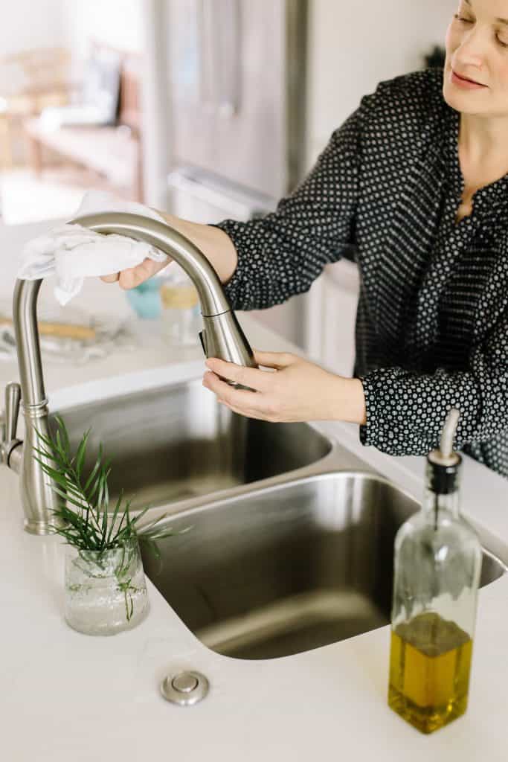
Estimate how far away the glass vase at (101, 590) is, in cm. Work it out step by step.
Edges: (108, 550), (108, 635)
Actual size ≈ 8.8 cm
Size in pixels = 635 - 550 = 85 px
Focal length ≈ 920 px
Depth = focal length × actual size / size in pixels = 920 × 8.8 / 85 = 95.2 cm
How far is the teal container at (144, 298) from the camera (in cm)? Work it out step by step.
Edges: (150, 279), (150, 319)
Actual size ≈ 7.8 cm
Size in pixels = 319 - 279 = 40 px
Depth = focal length × actual size / size in pixels = 920 × 7.8 / 40 = 179.4 cm
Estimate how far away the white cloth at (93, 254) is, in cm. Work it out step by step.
Edges: (17, 277), (154, 212)
Actual size ≈ 15.1 cm
Size in pixels = √((154 - 17)² + (277 - 212)²) = 152 px
Depth = focal length × actual size / size in pixels = 920 × 15.1 / 152 = 91.4 cm
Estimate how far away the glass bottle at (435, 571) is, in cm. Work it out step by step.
Edges: (449, 412), (433, 732)
Actual size ≈ 26.9 cm
Size in pixels = √((449 - 433)² + (732 - 412)²) = 320 px
Depth = focal length × actual size / size in pixels = 920 × 26.9 / 320 = 77.3 cm
